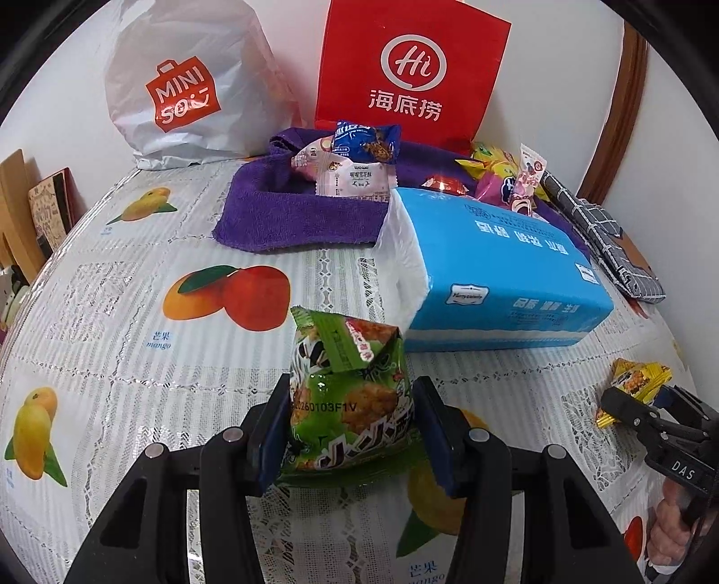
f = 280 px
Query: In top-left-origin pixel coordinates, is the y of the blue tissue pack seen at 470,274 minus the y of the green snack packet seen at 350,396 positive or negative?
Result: negative
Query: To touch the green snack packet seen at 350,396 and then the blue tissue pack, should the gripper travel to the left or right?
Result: right
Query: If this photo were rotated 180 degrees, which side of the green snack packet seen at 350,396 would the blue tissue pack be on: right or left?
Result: left
